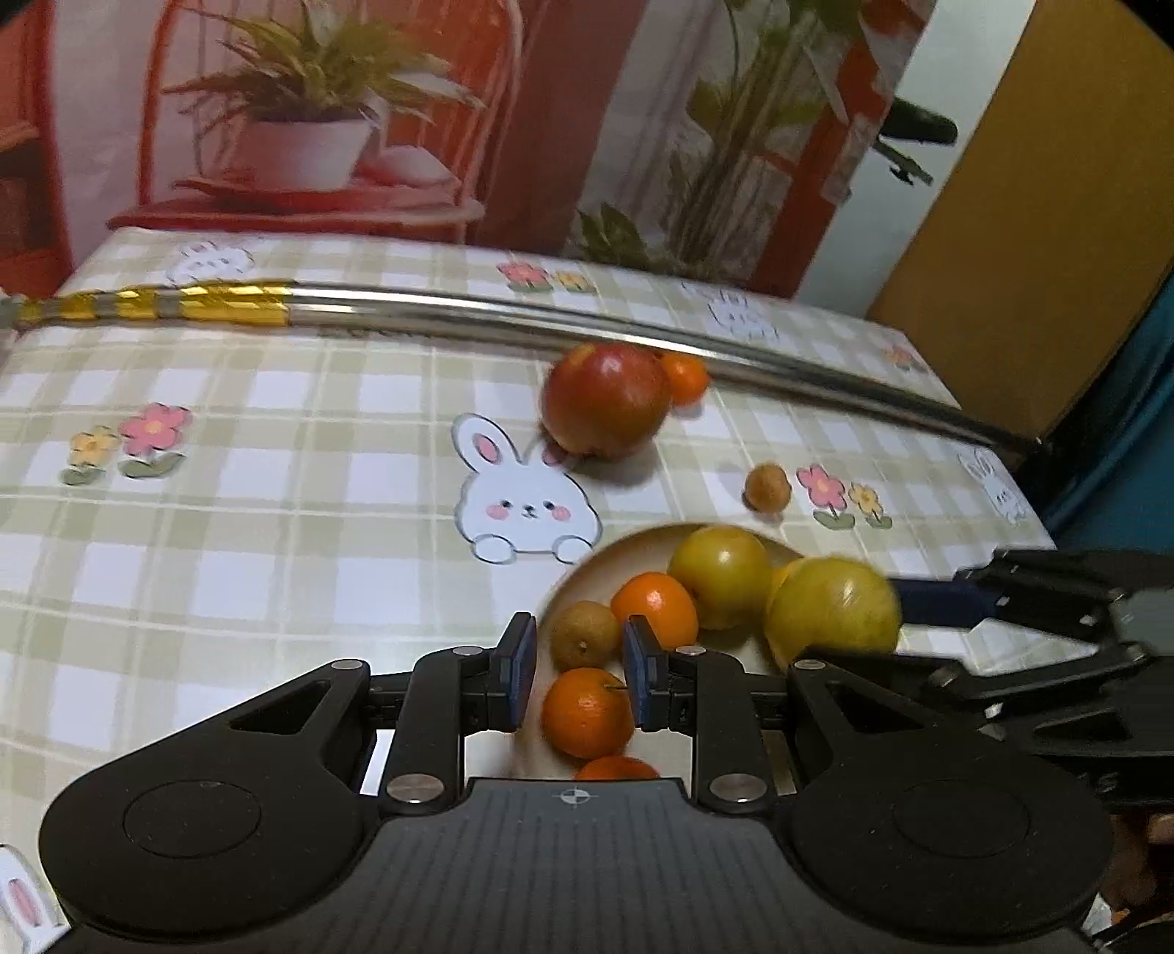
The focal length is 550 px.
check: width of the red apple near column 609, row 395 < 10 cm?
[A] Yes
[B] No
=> A
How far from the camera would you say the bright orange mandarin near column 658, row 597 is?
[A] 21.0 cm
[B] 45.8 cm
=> A
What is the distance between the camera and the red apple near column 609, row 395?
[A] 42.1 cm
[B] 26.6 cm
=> B
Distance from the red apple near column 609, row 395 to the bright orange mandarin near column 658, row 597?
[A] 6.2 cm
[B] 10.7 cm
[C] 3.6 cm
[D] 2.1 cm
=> B
